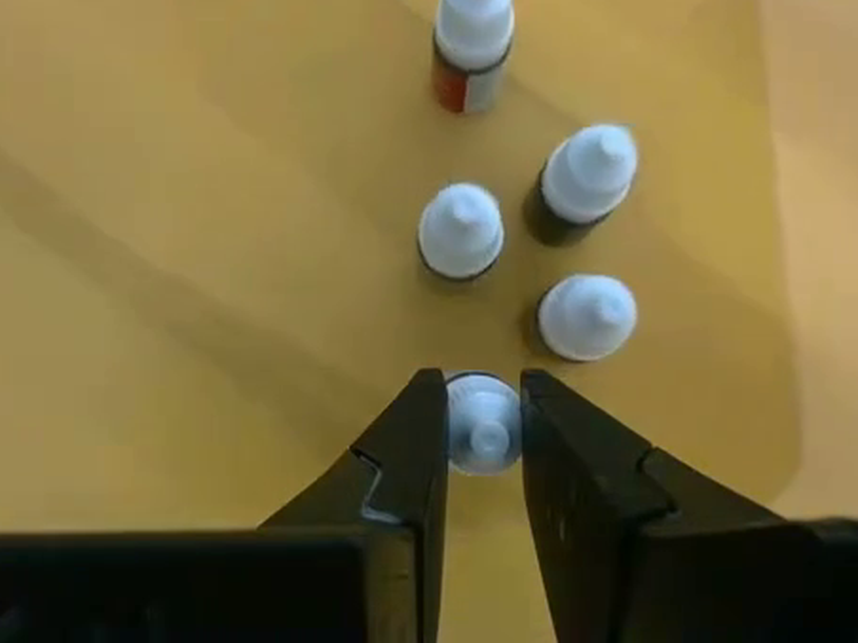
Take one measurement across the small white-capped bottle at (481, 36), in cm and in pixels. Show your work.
True size ≈ 1.8 cm
Edge pixels: (433, 34), (511, 38)
Size in the image = √((511 - 433)² + (38 - 34)²) = 78 px
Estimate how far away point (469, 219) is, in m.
0.120
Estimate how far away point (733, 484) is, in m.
0.156
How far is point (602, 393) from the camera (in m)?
0.159
